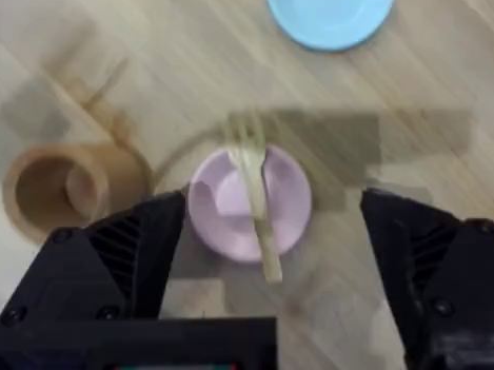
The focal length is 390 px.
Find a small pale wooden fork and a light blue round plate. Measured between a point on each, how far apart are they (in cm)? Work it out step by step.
Small pale wooden fork: pixel (242, 128), depth ~ 24.4 cm
Light blue round plate: pixel (330, 20), depth ~ 24.4 cm
Difference across the image ~ 8.8 cm
Depth difference = 24.4 - 24.4 = 0.0 cm
Total distance = sqrt(difference across the image**2 + depth difference**2) = sqrt(8.8**2 + 0.0**2) = 8.8 cm
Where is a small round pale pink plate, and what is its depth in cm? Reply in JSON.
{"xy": [219, 211], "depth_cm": 25.5}
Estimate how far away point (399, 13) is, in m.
0.25
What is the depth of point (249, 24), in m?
0.25
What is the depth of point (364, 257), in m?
0.26
